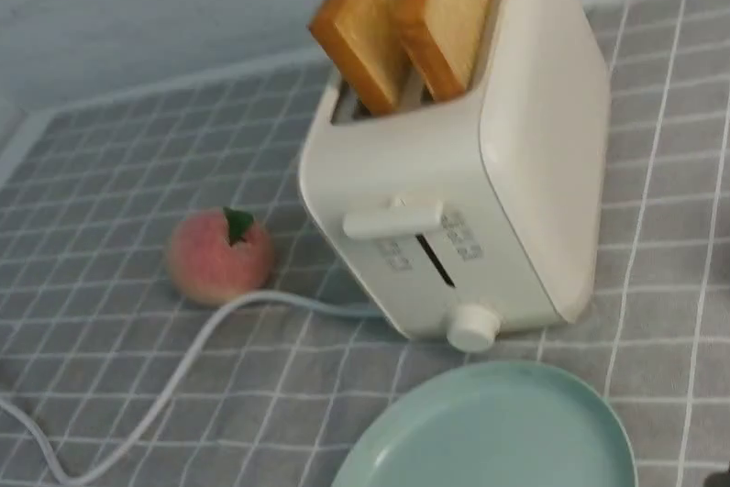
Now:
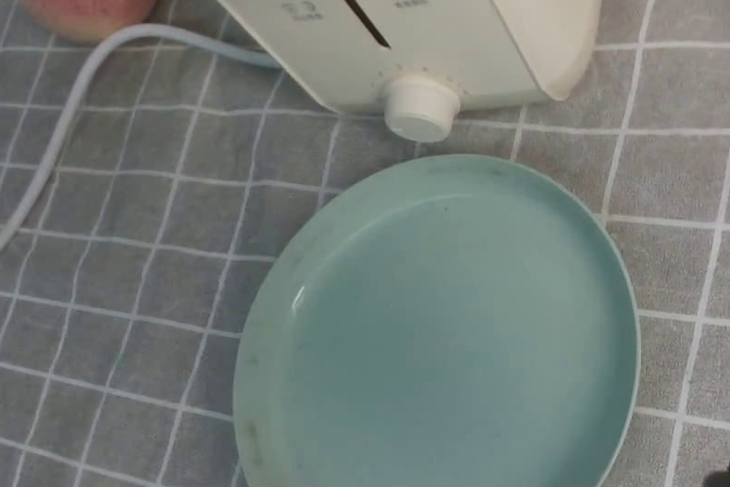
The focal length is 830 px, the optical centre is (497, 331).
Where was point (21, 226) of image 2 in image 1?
[139, 440]
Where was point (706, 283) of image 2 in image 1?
[684, 439]
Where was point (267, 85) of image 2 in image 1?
[351, 328]
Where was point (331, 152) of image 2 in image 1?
[399, 369]
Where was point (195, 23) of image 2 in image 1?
[297, 291]
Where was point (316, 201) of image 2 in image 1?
[386, 402]
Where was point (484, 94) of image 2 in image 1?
[517, 318]
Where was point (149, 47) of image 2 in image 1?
[258, 309]
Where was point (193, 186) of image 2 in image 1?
[289, 400]
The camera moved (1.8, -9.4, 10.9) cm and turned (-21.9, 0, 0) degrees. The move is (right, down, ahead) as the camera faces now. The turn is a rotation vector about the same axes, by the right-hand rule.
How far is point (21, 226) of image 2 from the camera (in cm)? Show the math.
In image 1: (139, 440)
Lens distortion: small
Without the rotation = (139, 440) rotated by (21.9, 0, 0) degrees = (131, 118)
Parallax in x = 131 - 21 = 110 px
Pixels from centre = 131 - 497 = -366 px
Depth = (focal length * move right - pixels from centre * move ahead) / parallax = (830 * 1.8 - (-366) * 10.9) / 110 = (1494 - (-3989.4)) / 110 = 5483.4 / 110 = 49.8 cm
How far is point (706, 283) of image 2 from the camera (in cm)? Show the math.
In image 1: (684, 439)
Lens distortion: small
Without the rotation = (684, 439) rotated by (21.9, 0, 0) degrees = (689, 117)
Parallax in y = 117 - 283 = -166 px
Pixels from centre = 117 - 331 = -214 px
Depth = (focal length * move down - pixels from centre * move ahead) / parallax = (830 * (-9.4) - (-214) * 10.9) / (-166) = (-7802 - (-2332.6)) / (-166) = -5469.4 / (-166) = 32.9 cm
